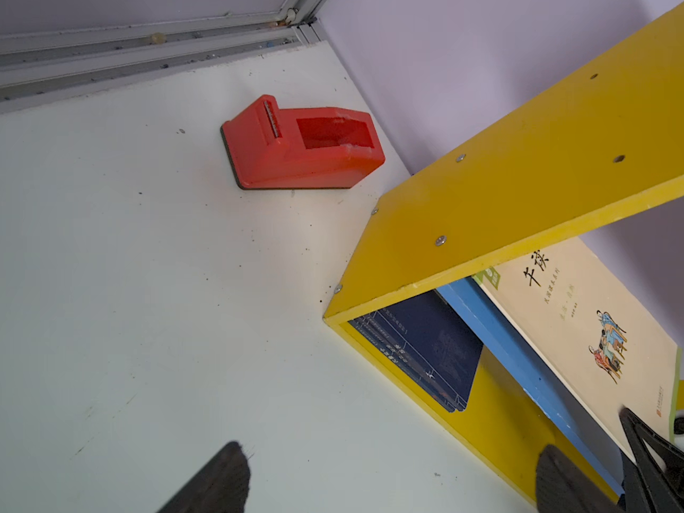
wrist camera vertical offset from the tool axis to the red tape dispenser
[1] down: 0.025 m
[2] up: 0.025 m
[2]

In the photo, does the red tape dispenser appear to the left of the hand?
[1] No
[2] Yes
[2]

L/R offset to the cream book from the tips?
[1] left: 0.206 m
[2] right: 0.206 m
[2]

